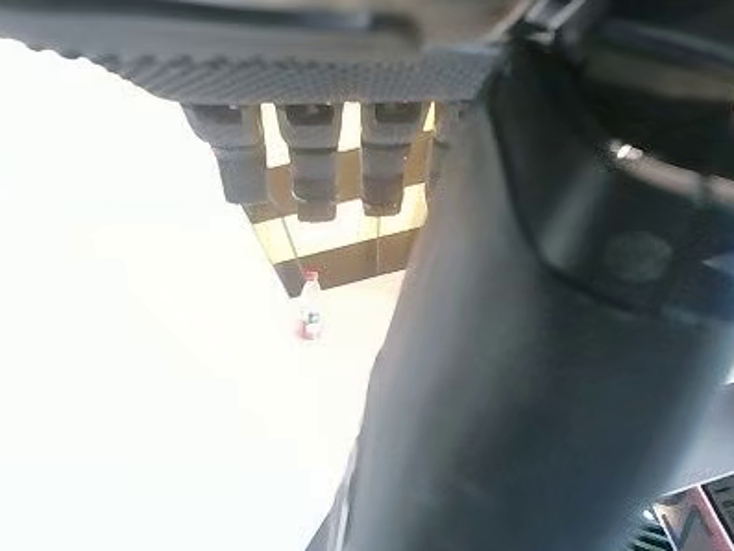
Point (348, 509) or point (477, 102): which one is farther away from the camera? Format: JSON

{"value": "point (348, 509)"}

Point (477, 102) from point (394, 95), distance, in cm? Format: JSON

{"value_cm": 2.1}

So how far away from us is point (394, 95) in this picture, in cm? Format: JSON

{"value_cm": 7.8}

Estimate the distance from the camera to point (394, 344). Use cm. Format: JSON

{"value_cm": 7.4}

I'd like the distance from the camera to point (269, 69). Use cm. Format: JSON

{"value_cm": 7.5}

